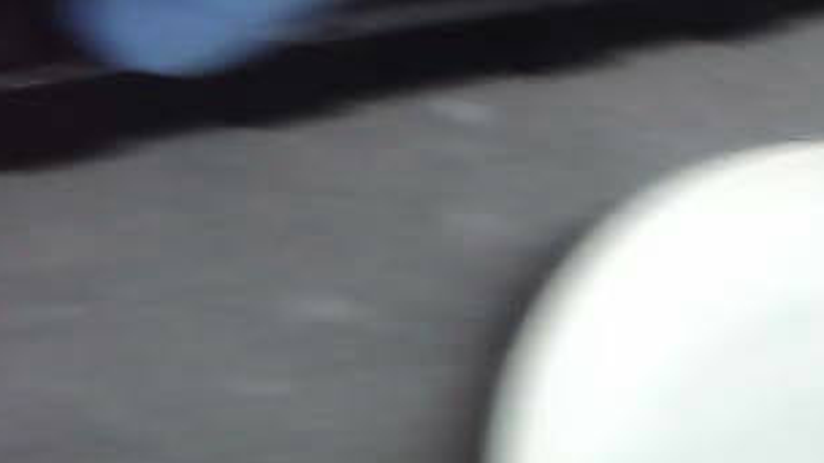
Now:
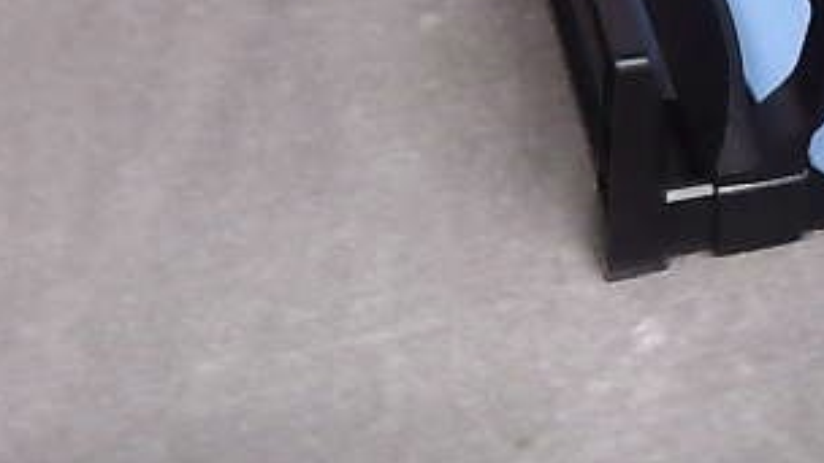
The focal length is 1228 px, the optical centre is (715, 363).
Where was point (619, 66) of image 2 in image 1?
out of view
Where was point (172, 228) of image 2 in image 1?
out of view
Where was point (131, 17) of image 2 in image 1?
out of view
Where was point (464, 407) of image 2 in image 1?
out of view
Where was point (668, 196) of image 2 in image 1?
out of view
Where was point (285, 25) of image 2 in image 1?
out of view
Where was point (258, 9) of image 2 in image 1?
out of view
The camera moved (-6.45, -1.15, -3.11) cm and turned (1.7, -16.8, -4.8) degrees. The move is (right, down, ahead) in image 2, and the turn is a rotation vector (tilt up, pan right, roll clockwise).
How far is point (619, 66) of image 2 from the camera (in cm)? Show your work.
Same point in image 1: out of view, so can't triangulate
Depth ≈ 25.3 cm
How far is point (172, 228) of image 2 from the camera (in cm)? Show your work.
Same point in image 1: out of view, so can't triangulate
Depth ≈ 31.4 cm
